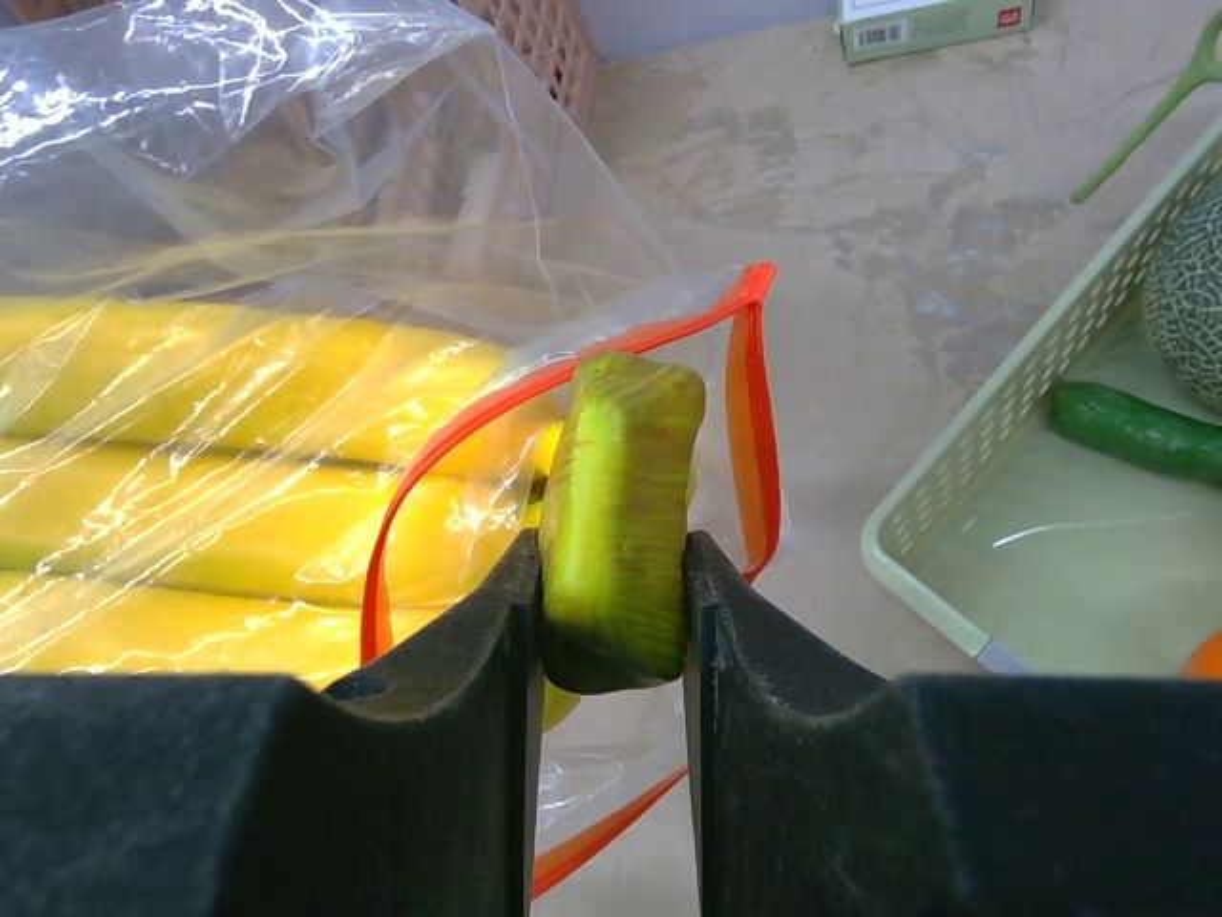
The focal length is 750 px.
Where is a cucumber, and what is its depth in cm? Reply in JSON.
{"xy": [1100, 419], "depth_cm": 34.5}
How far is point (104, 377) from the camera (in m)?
0.165
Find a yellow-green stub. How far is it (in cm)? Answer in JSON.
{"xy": [613, 530], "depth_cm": 11.0}
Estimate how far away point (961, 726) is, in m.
0.033
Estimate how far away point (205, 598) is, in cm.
15.7
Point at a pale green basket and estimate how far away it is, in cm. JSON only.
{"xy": [957, 467], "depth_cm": 33.8}
